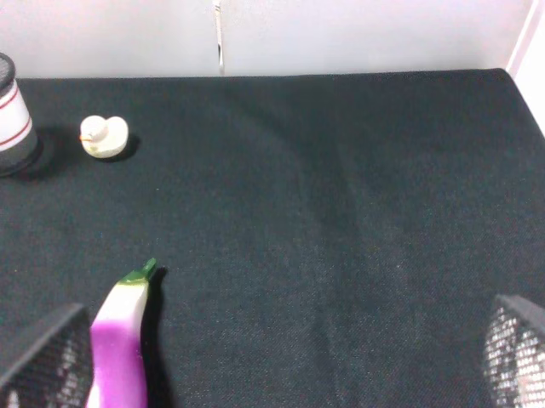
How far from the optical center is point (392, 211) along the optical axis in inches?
19.75

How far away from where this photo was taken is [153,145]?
56.1cm

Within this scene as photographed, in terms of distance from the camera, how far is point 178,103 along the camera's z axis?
612 mm

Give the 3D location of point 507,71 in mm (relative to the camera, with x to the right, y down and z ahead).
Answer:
(302, -173, 679)

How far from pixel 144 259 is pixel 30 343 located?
0.377m

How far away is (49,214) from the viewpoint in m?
0.492

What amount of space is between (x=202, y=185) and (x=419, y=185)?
0.719ft

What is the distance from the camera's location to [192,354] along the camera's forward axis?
0.398 m

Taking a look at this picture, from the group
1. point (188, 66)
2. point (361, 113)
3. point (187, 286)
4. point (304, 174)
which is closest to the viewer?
point (187, 286)

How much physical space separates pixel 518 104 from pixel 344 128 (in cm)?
21.6

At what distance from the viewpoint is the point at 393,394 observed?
380mm

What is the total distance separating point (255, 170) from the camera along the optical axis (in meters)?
0.537

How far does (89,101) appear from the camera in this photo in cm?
61.2

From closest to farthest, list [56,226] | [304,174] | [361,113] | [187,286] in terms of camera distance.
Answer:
[187,286], [56,226], [304,174], [361,113]

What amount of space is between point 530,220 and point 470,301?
4.74 inches

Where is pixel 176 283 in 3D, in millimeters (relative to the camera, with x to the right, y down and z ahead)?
(-83, 67, 442)

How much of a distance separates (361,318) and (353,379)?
5.2 cm

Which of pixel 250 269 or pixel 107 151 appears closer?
pixel 250 269

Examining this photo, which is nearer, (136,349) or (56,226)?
(136,349)

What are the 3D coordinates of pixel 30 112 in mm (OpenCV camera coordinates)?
(-277, -105, 596)

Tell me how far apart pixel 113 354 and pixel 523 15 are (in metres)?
0.598

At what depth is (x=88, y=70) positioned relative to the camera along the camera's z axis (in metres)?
0.659

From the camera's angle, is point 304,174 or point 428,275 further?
point 304,174
